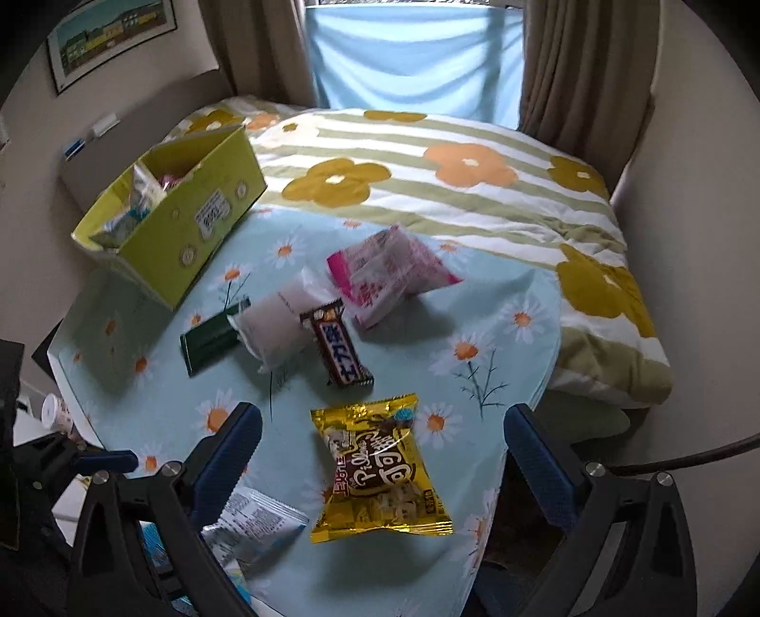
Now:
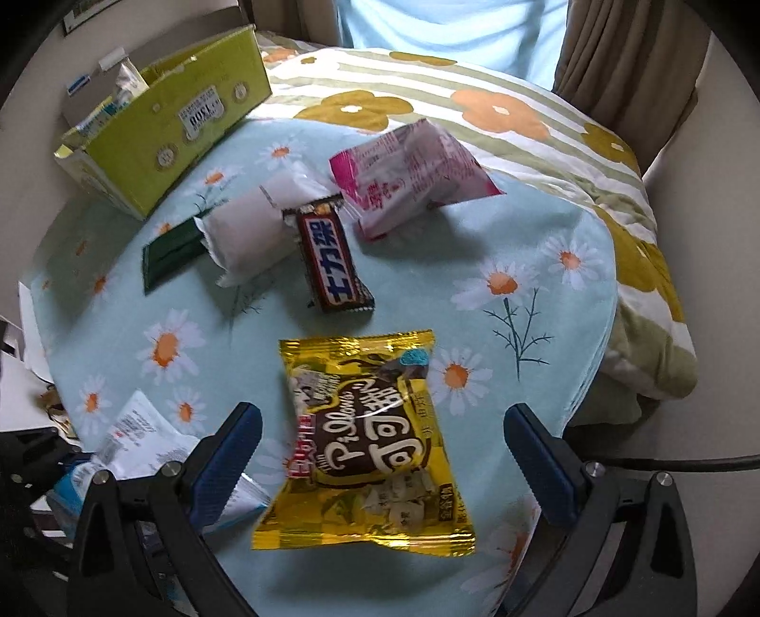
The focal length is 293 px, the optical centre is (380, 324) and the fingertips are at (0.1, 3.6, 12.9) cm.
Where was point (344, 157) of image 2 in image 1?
[338, 258]
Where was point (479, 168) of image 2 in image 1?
[440, 265]
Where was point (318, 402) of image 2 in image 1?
[345, 449]
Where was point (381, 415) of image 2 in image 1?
[384, 452]
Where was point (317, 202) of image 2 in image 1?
[325, 308]
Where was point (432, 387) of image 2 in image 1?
[418, 432]
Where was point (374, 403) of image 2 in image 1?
[379, 446]
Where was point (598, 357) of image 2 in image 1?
[538, 397]
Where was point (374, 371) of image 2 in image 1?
[378, 426]
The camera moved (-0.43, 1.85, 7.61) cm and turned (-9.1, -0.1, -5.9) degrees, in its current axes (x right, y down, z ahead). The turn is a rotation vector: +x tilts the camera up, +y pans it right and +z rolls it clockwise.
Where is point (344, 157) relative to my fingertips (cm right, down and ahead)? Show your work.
In image 1: (338, 258)
Lens distortion: too large to triangulate
Depth by eye ≈ 21.7 cm
Right of the camera ≈ -3.0 cm
Down from the camera ≈ -14.1 cm
Offset = (right, down, depth) - fingertips = (-3.0, -14.1, 21.7) - (0.1, 3.6, 12.9) = (-3.1, -17.7, 8.8) cm
Between the fingers? no
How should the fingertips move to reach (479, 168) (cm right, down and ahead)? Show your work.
In image 1: (440, 265)
Lens distortion: too large to triangulate
Depth by eye ≈ 16.8 cm
Right of the camera ≈ 6.6 cm
Down from the camera ≈ -10.5 cm
Offset = (right, down, depth) - fingertips = (6.6, -10.5, 16.8) - (0.1, 3.6, 12.9) = (6.5, -14.1, 3.9) cm
Between the fingers? no
